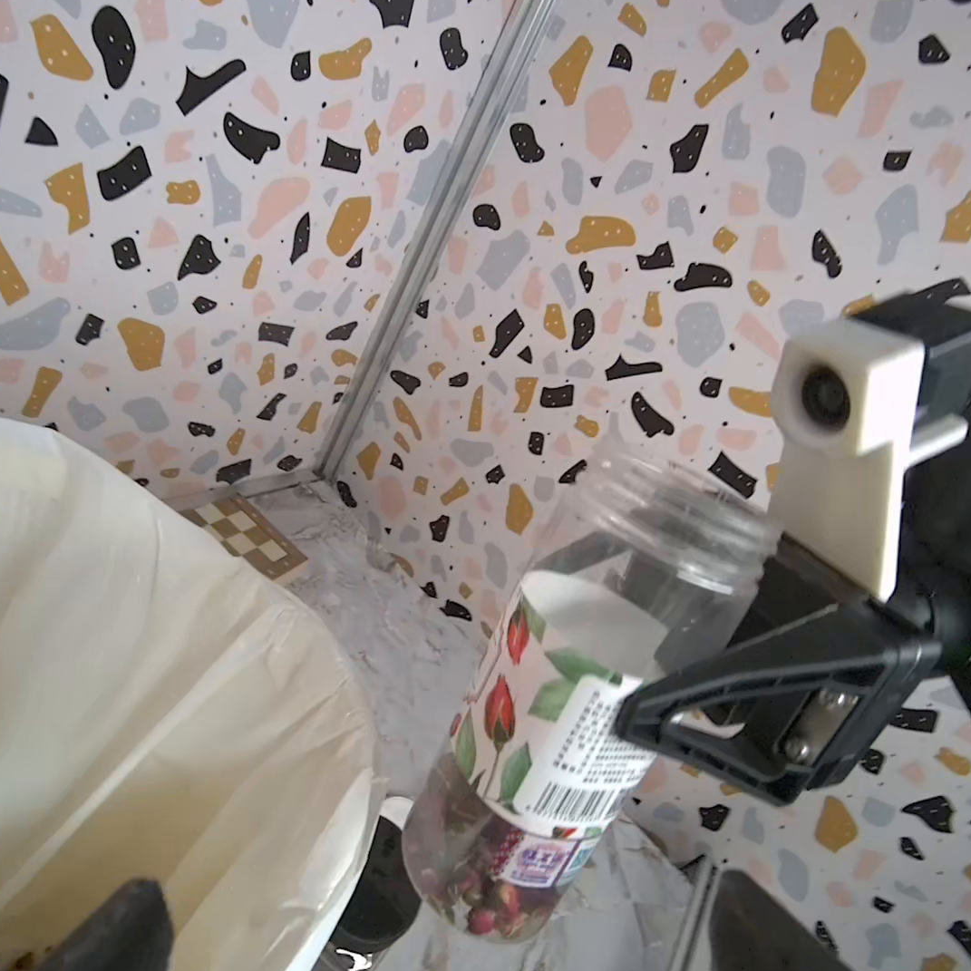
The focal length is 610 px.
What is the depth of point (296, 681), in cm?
28.4
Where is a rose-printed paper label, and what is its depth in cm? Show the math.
Position in the image: (545, 762)
Edges: (481, 668), (625, 797)
Apparent size = sqrt((625 - 481)^2 + (797 - 668)^2) = 193 px
Actual size ≈ 5.9 cm
Distance = focal length * actual size / apparent size = 610 * 5.9 / 193 = 18.6 cm
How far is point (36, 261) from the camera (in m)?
0.467
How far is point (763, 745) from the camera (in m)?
0.203
